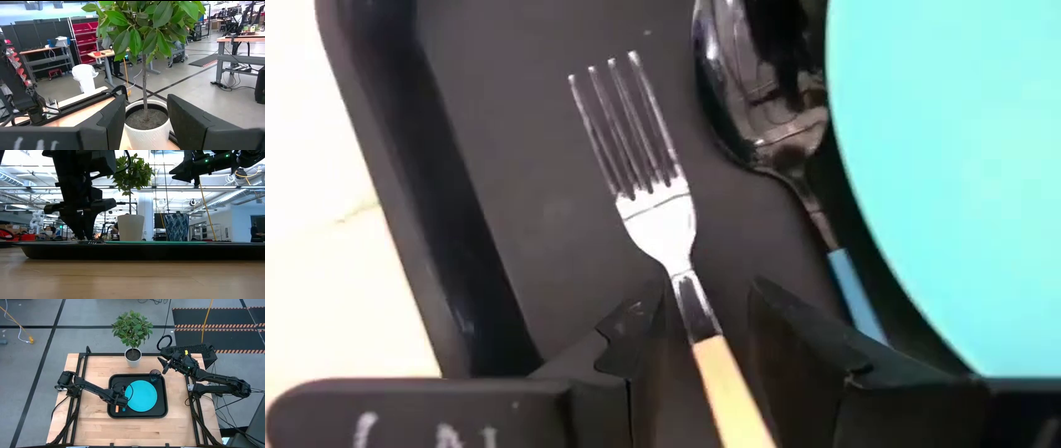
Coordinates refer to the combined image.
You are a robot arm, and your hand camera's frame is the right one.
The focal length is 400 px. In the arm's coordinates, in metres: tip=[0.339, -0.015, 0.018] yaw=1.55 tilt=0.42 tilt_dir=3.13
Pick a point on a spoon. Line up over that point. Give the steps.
Spoon: at (757, 87)
Going straight down, the gripper lands at: (696, 289)
Error right in the picture ≈ 0.019 m
Error up in the picture ≈ 0.064 m
Picture right, in the arm's axes = (cos(yaw), sin(yaw)) = (cos(1.55), sin(1.55)) = (0.021, 1.000)
Picture up, in the arm's axes = (-sin(yaw), cos(yaw)) = (-1.000, 0.021)
Move = error right · picture right + error up · picture up = 0.019 · (0.021, 1.000) + 0.064 · (-1.000, 0.021) = (-0.064, 0.020) m
Target = tip + move = (0.339, -0.015) + (-0.064, 0.020) = (0.275, 0.005) m
Distance to move = √((-0.064)² + 0.020²) = 0.067 m
Already lined up (within 0.02 m)? 0.067 ≥ 0.02, so no
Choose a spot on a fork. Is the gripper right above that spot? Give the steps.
Fork: at (638, 162)
Going straight down, the gripper lands at: (696, 289)
Error right in the picture ≈ -0.020 m
Error up in the picture ≈ 0.044 m
Picture right, in the arm's axes = (cos(yaw), sin(yaw)) = (cos(1.55), sin(1.55)) = (0.021, 1.000)
Picture up, in the arm's axes = (-sin(yaw), cos(yaw)) = (-1.000, 0.021)
Move = error right · picture right + error up · picture up = -0.020 · (0.021, 1.000) + 0.044 · (-1.000, 0.021) = (-0.044, -0.019) m
Target = tip + move = (0.339, -0.015) + (-0.044, -0.019) = (0.295, -0.034) m
Distance to move = √((-0.044)² + (-0.019)²) = 0.048 m
Lined up (within 0.02 m)? 0.048 ≥ 0.02, so no
